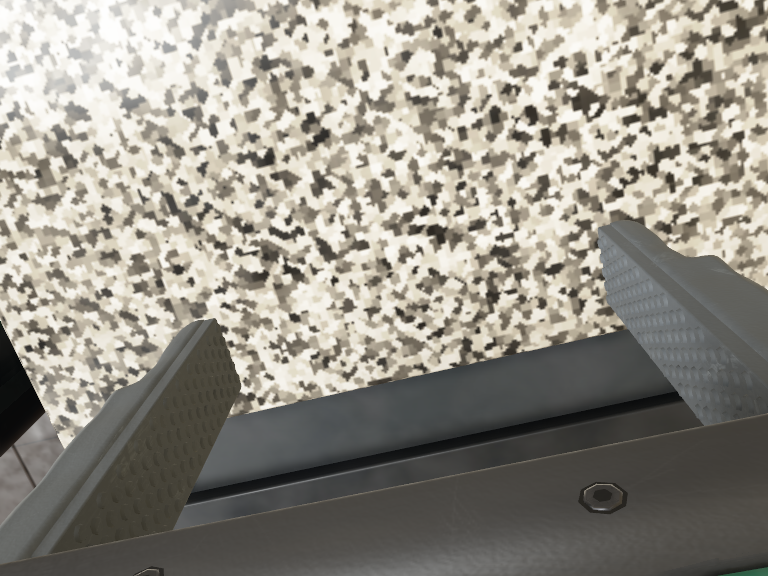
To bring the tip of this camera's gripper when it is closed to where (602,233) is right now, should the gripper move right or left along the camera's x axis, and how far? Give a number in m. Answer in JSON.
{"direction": "right", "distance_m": 0.051}

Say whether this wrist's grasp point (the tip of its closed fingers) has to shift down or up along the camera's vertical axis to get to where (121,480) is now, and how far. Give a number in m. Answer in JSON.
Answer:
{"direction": "down", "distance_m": 0.030}

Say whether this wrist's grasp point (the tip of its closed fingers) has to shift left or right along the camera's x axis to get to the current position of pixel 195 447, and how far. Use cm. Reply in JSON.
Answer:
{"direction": "left", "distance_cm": 5.3}

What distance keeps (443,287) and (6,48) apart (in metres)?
0.215

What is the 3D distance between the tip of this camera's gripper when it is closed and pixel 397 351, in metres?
0.131

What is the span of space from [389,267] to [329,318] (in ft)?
0.128

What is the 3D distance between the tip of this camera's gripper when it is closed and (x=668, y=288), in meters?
0.075

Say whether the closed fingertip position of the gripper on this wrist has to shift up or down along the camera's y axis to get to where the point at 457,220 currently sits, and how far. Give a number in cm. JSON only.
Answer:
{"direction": "up", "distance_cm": 3.7}

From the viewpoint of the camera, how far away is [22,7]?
0.265 m

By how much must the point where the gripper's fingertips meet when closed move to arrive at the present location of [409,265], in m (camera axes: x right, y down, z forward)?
(0.004, -0.017, 0.114)

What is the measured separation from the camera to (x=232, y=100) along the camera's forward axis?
276 mm

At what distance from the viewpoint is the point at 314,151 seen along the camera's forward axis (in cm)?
28.2

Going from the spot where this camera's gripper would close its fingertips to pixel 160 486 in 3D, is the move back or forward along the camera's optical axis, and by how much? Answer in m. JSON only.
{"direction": "back", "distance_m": 0.049}

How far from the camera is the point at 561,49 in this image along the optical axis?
0.265m

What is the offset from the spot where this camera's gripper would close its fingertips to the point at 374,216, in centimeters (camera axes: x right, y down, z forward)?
(-1.2, -3.9, 10.6)

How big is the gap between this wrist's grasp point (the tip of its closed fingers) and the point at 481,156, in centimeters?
12.1

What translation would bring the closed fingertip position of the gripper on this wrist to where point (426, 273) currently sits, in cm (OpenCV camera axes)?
(1.2, -1.3, 11.5)

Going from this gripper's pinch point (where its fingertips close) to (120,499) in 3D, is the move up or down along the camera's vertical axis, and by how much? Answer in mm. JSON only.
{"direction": "down", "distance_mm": 33}

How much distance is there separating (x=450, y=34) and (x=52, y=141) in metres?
0.180

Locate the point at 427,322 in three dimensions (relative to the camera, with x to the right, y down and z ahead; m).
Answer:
(0.021, 0.017, 0.309)
